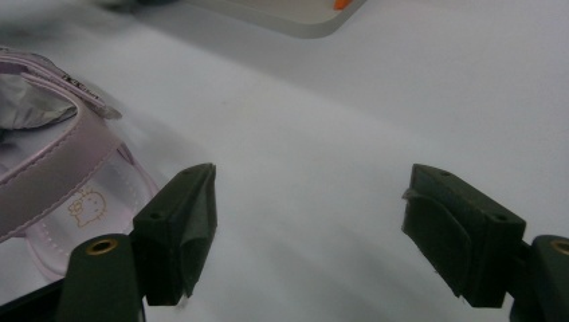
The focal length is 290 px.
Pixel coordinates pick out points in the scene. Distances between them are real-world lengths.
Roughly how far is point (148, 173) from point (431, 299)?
14.6 cm

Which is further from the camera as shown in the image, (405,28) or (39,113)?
(405,28)

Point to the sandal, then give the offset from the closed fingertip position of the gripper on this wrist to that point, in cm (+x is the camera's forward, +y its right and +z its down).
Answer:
(61, 161), offset (-2.3, -7.8, -0.6)

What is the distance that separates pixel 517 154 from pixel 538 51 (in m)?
0.11

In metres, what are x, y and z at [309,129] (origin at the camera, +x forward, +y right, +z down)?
(0.170, 0.015, -0.018)

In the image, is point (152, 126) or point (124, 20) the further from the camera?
point (124, 20)

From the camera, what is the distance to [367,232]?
0.432 feet

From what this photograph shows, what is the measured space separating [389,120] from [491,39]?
0.12m

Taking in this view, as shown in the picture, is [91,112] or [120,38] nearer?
[91,112]

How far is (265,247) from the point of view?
13.0cm

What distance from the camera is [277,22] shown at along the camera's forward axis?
0.23 metres

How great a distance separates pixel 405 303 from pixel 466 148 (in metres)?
0.09

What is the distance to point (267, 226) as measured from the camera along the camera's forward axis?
5.35 inches

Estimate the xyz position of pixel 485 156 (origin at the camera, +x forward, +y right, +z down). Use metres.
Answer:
(0.154, 0.107, -0.002)

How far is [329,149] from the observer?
6.34 inches

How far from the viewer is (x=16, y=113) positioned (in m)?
0.14

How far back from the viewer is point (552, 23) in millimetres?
225

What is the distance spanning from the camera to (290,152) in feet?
0.53
